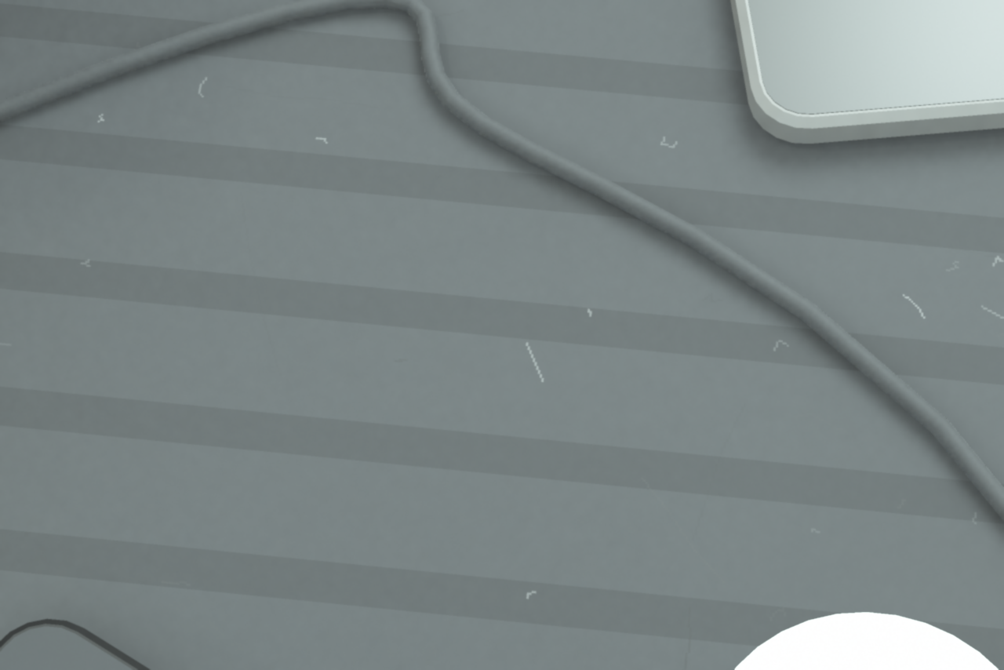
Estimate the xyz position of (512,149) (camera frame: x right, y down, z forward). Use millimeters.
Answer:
(2, -33, 487)

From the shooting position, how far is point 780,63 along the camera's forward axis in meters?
0.489

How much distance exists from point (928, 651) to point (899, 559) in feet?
0.198

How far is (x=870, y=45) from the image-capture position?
1.611ft

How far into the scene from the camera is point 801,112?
0.484 meters

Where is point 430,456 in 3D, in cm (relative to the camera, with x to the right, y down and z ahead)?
(-1.2, 2.1, 45.9)

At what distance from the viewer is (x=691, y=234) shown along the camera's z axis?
477 mm

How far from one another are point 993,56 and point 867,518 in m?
0.093

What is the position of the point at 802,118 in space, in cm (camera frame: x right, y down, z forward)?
(5.4, -3.9, 48.4)

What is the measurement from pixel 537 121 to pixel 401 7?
0.034 meters

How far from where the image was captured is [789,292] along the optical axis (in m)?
0.471

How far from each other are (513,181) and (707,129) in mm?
37

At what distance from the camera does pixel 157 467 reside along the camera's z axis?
0.458m

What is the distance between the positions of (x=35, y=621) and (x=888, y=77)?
0.179 m

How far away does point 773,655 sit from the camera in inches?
15.38

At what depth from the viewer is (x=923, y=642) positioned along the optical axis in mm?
392

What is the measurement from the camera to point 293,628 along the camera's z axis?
44.4 centimetres

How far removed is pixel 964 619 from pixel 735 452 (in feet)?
0.156
